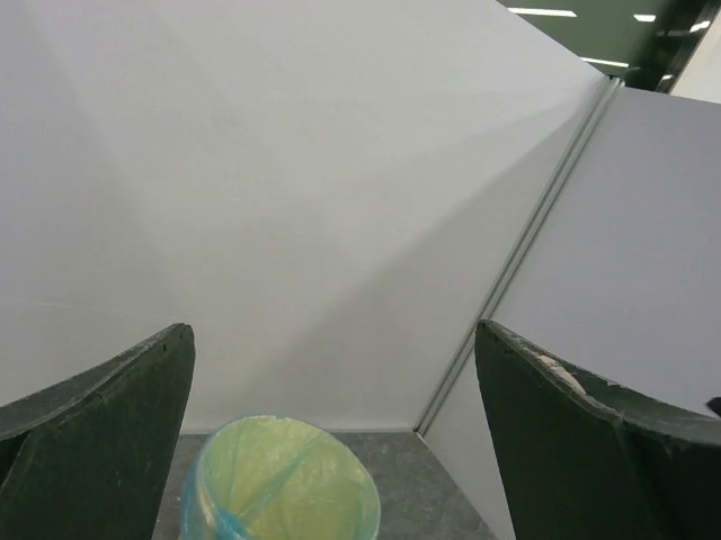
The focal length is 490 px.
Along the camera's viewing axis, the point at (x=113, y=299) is 30in out.
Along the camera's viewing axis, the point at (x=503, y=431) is 5in out.
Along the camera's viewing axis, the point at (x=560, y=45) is 37in out.
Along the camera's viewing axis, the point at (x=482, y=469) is 44in out.
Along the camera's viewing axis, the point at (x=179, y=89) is 27in out.
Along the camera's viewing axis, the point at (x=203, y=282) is 33in out.
